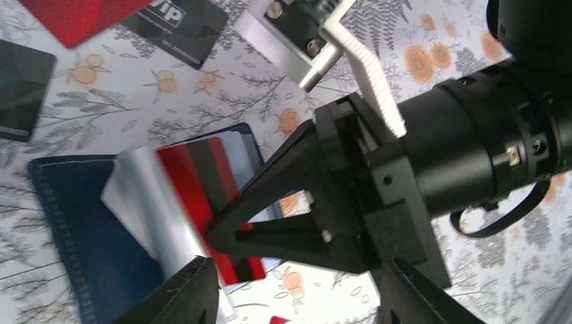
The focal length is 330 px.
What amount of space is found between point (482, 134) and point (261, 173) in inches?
3.89

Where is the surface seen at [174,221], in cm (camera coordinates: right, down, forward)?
(-5.4, 2.9, 16.2)

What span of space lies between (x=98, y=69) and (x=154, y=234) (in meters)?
0.113

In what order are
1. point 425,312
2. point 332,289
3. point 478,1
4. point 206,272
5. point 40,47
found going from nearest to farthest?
point 425,312
point 206,272
point 40,47
point 332,289
point 478,1

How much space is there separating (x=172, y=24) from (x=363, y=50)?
0.529 ft

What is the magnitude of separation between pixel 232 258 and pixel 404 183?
10.8 cm

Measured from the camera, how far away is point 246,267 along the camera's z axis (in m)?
0.182

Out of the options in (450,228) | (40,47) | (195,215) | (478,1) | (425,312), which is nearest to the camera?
(425,312)

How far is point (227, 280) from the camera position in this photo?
182mm

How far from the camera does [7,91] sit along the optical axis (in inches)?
7.15

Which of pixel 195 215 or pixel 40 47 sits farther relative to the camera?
pixel 40 47

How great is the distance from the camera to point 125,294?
0.580ft

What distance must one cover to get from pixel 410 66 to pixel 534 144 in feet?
0.753

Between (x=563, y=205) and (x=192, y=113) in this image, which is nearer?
(x=192, y=113)

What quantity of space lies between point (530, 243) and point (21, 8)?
0.515 metres

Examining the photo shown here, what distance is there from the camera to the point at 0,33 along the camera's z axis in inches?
7.25

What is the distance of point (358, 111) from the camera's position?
154 mm

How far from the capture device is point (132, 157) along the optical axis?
15.5 centimetres

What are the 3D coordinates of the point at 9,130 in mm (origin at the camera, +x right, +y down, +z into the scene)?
(-149, -17, 180)

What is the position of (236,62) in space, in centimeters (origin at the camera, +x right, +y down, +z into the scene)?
(-3.7, -7.4, 24.6)

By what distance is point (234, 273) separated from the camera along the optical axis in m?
0.182

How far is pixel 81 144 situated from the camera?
0.637 ft
